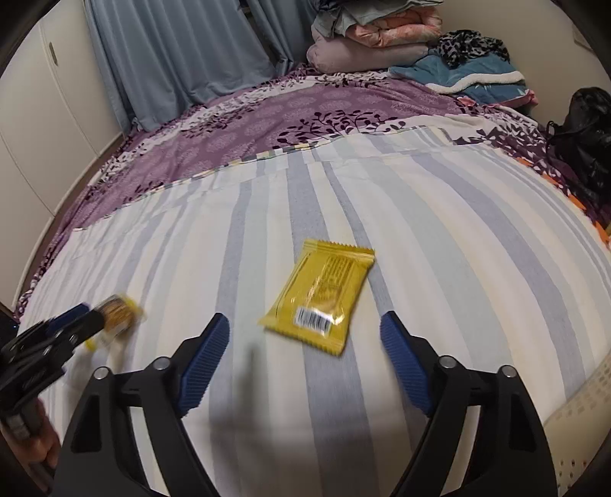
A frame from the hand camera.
Between the spot at (369, 356) and the spot at (374, 416), the one that lies farther from the camera is the spot at (369, 356).
Between the spot at (125, 366) and the spot at (322, 126), the one that lies farther from the camera is the spot at (322, 126).
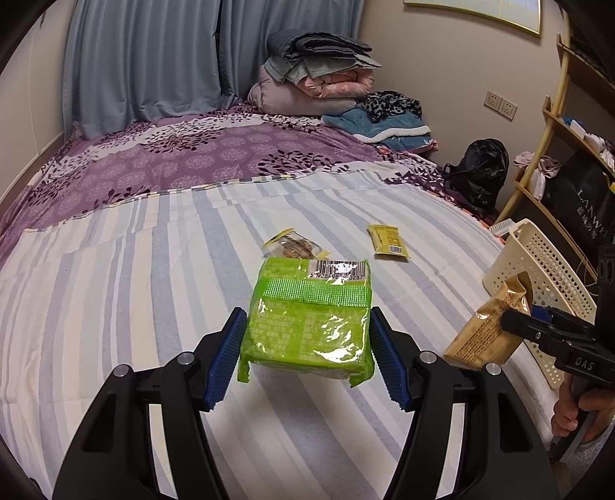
Between the spot at (485, 210) and the spot at (165, 179), the one that lies farther from the camera is the spot at (485, 210).
Between the spot at (163, 205) and the spot at (363, 177), the one that lies farther from the camera is the spot at (363, 177).
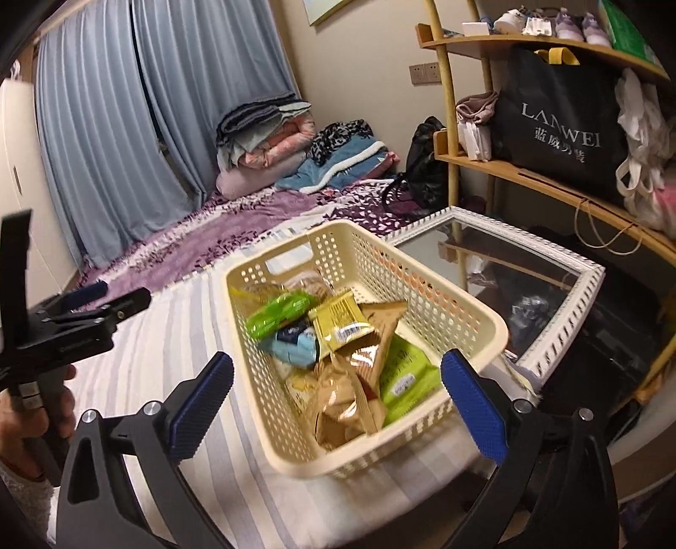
Between the spot at (481, 354) and the spot at (540, 320), the one that lies farther from the camera is the spot at (540, 320).
Between the spot at (355, 86) and the spot at (433, 455), the one that lies farther from the camera is the spot at (355, 86).
